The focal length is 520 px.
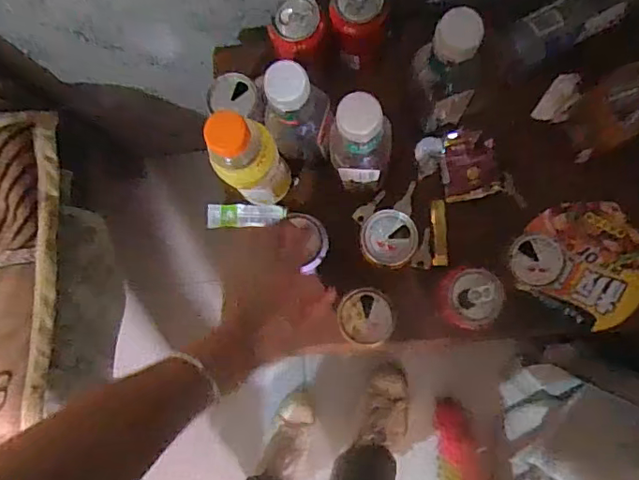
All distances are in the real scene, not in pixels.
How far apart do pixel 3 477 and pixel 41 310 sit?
467mm

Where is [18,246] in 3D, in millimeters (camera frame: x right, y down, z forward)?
(-414, 8, 719)

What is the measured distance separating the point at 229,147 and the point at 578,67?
1.414 feet

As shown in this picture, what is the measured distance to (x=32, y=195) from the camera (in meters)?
0.720

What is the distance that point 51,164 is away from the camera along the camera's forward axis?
747 mm

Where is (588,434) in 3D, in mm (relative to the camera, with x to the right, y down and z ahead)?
(399, 288, 774)

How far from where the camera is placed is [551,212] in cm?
63.4

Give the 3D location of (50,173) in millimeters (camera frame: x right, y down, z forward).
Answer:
(-382, -94, 742)

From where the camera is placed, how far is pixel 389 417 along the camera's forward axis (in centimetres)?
108.5

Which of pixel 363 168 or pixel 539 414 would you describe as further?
pixel 539 414

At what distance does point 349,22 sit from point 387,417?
2.642 feet

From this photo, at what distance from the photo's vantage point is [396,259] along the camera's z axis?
1.851 feet

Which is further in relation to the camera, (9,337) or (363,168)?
(9,337)

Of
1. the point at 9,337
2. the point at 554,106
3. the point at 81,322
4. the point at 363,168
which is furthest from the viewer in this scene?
the point at 81,322

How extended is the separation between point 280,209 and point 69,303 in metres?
0.363

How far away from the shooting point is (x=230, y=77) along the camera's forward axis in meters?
0.594

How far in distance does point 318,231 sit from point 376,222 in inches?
2.50

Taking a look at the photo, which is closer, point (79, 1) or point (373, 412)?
point (79, 1)

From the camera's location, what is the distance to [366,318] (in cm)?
54.9

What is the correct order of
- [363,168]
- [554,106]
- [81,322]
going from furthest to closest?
[81,322] → [554,106] → [363,168]

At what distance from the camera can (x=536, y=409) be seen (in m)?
1.043

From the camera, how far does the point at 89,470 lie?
341mm

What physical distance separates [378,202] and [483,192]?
0.410ft
